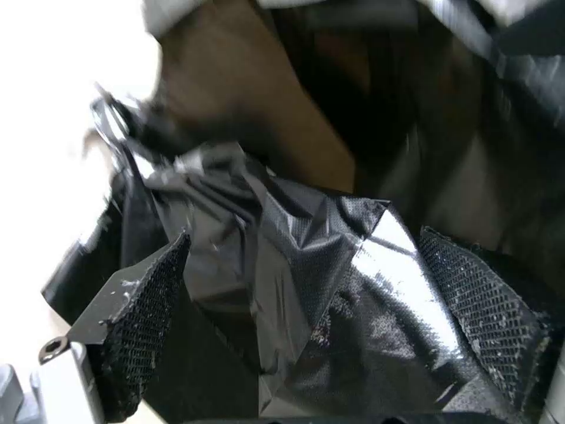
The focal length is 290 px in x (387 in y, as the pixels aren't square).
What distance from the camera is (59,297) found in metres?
0.262

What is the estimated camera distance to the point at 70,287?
26.4cm
